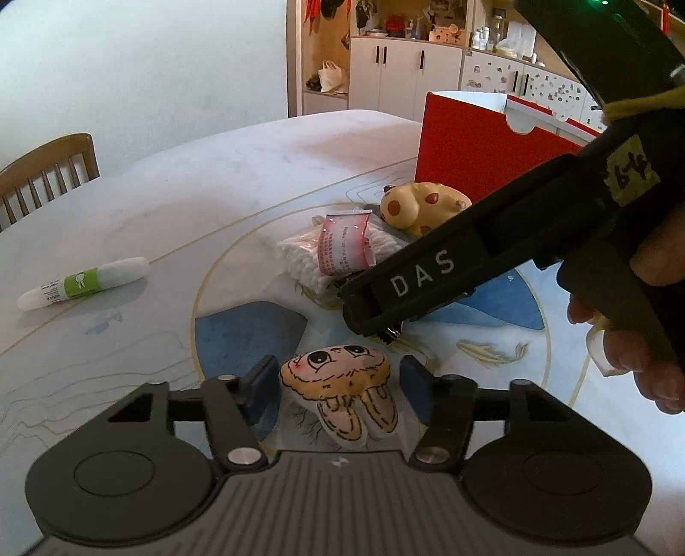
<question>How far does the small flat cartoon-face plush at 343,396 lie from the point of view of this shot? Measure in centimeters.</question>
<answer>12.3 centimeters.</answer>
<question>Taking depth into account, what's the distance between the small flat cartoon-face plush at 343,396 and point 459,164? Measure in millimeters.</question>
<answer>247 millimeters.</answer>
